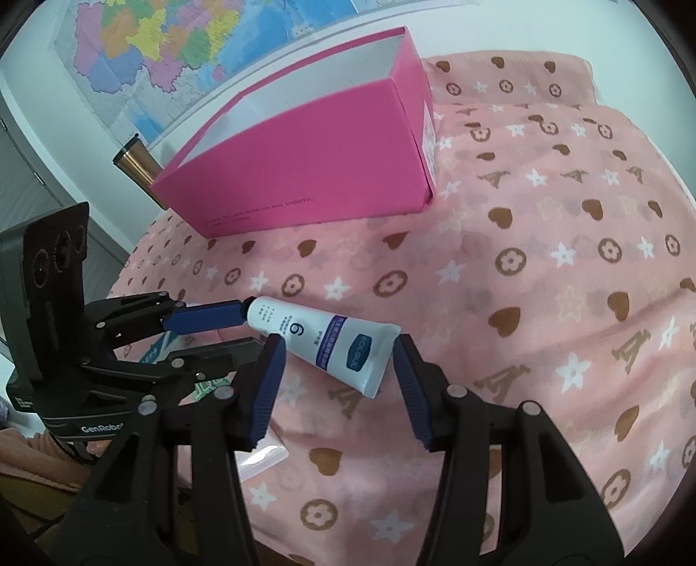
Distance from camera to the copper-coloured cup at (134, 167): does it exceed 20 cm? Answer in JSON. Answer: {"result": true}
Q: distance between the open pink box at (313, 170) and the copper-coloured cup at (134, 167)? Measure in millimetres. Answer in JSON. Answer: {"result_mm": 515}
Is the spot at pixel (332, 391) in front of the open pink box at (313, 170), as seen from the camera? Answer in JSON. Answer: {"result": true}
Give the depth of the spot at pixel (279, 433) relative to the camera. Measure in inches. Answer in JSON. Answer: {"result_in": 5.3}
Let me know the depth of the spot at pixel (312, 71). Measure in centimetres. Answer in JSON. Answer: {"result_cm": 30.3}
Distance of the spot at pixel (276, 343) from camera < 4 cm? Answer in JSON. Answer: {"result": false}
